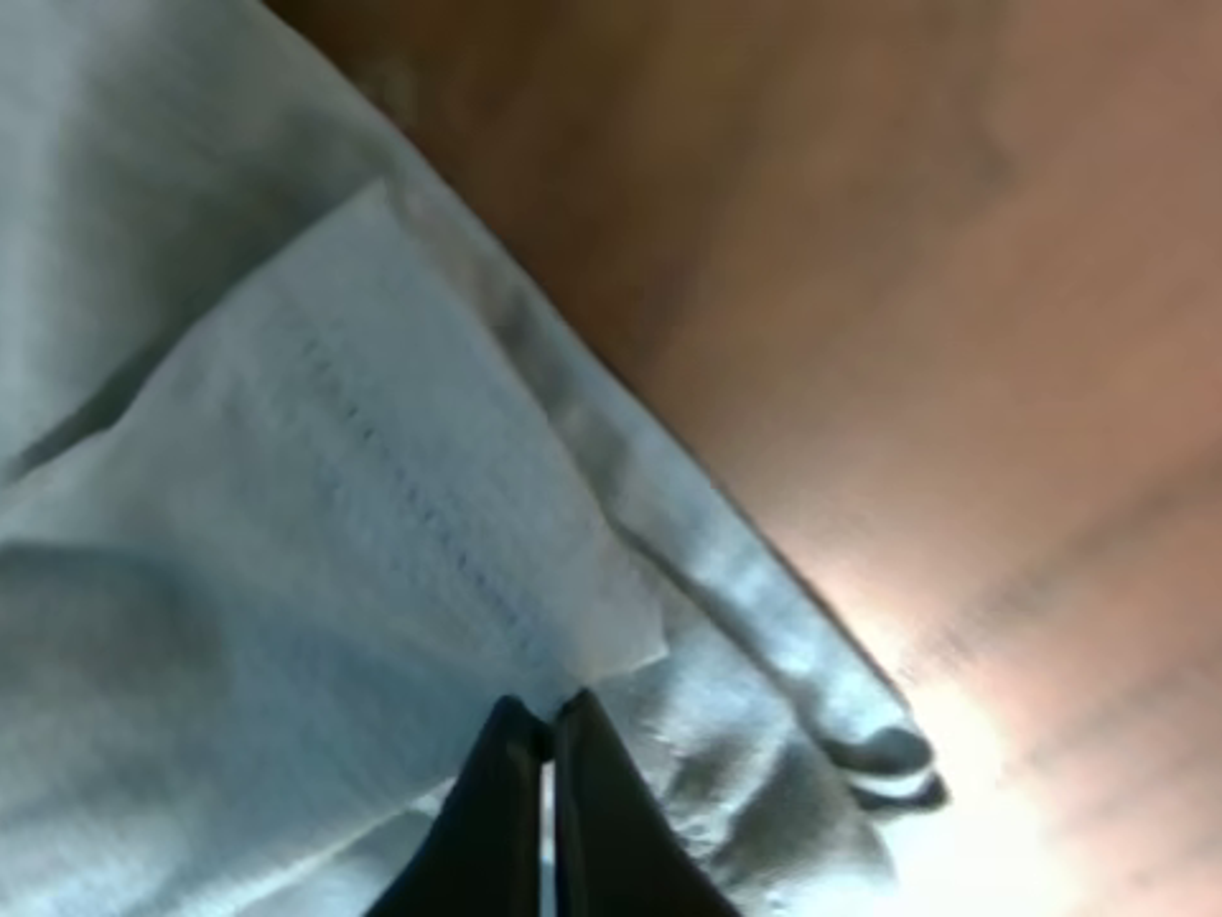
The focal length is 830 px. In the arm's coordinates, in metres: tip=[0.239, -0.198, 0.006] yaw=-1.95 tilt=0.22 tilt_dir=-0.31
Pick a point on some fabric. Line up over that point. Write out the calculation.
Fabric: at (166, 569)
Where the gripper would land: (541, 684)
Offset right in the image ≈ -0.047 m
Offset up in the image ≈ 0.018 m
Image right, in the arm's axes = (cos(yaw), sin(yaw)) = (cos(-1.95), sin(-1.95)) = (-0.370, -0.929)
Image up, in the arm's axes = (-sin(yaw), cos(yaw)) = (0.929, -0.370)
Move = offset right · image right + offset up · image up = -0.047 · (-0.370, -0.929) + 0.018 · (0.929, -0.370) = (0.034, 0.037) m
Goal = tip + move = (0.239, -0.198) + (0.034, 0.037) = (0.273, -0.161) m
Length of the move = √(0.034² + 0.037²) = 0.050 m
Lined up to begin with (within 0.02 m)? 0.050 ≥ 0.02, so no
